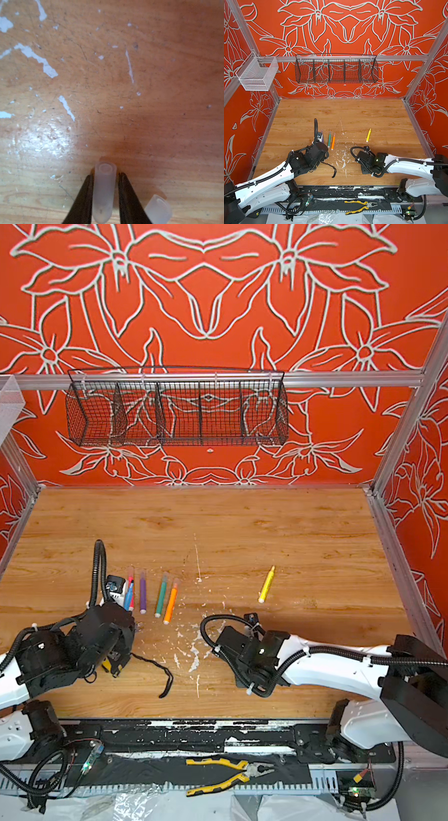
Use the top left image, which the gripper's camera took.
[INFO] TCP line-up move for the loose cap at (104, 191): left: 1 millimeter, down: 6 millimeters
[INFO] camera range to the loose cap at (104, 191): 93 millimeters
